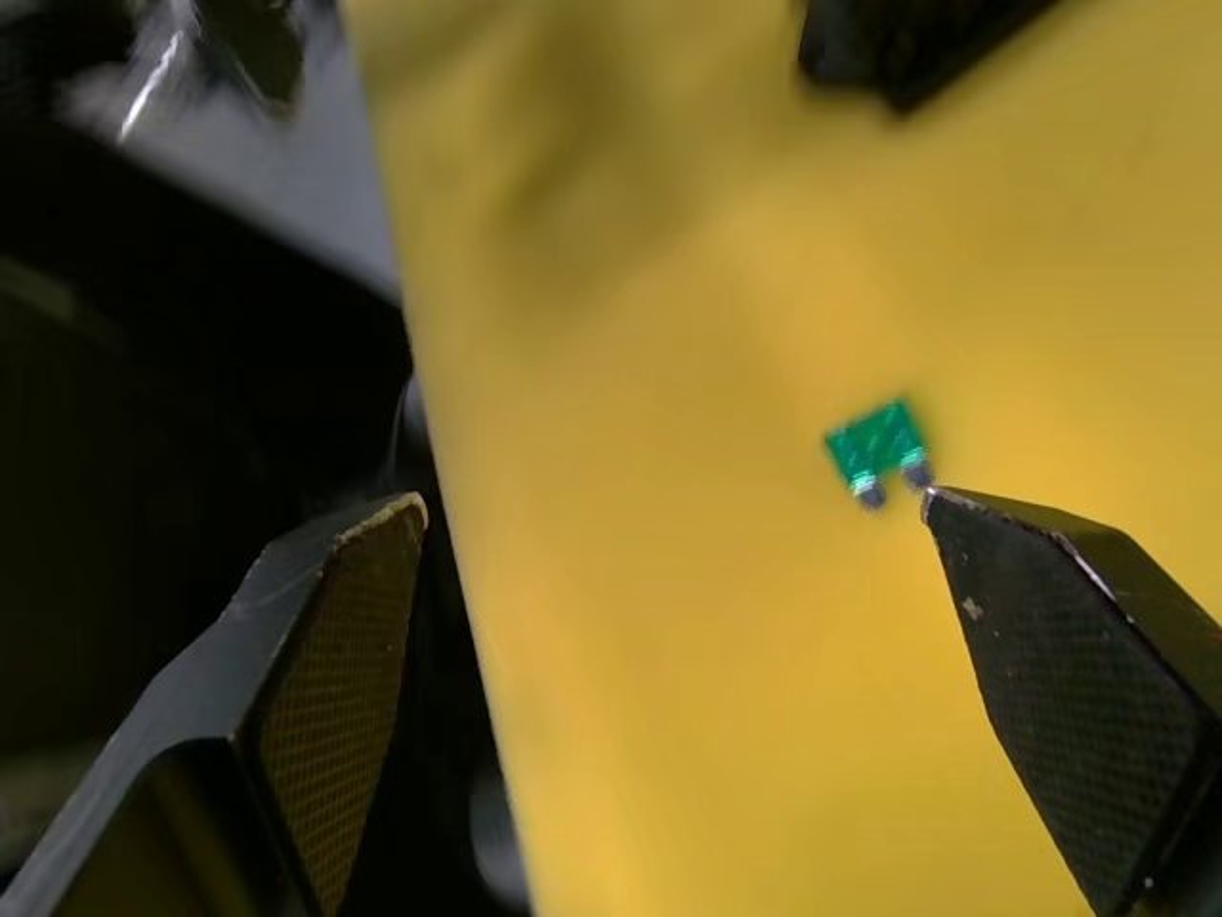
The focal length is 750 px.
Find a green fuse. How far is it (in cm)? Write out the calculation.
Pixel: (881, 444)
Opposite edges: (842, 476), (921, 438)
Size in pixels = √((921 - 842)² + (476 - 438)²) = 88 px
Physical size ≈ 1.7 cm
Distance from the camera = focal length × physical size / size in pixels = 750 × 1.7 / 88 = 14.5 cm
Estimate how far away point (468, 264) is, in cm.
24.6
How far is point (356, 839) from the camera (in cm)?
7.2
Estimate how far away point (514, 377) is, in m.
0.220
